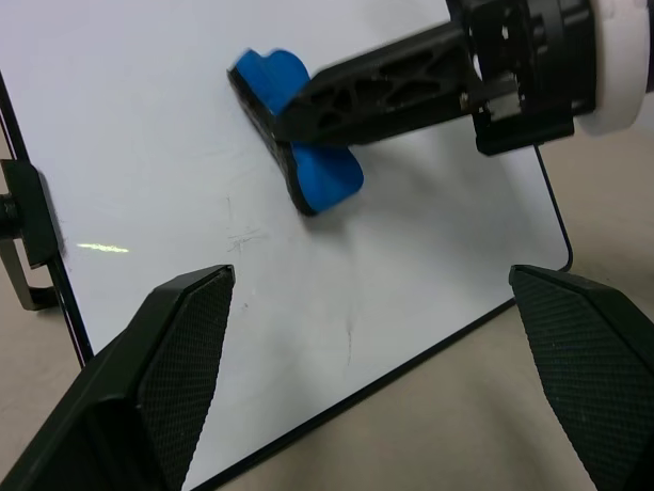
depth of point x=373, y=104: 131 mm.
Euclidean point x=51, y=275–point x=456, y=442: 158 mm.
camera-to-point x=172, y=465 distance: 68 mm.
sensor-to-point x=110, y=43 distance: 155 mm.
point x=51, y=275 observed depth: 132 mm.
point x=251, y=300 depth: 162 mm.
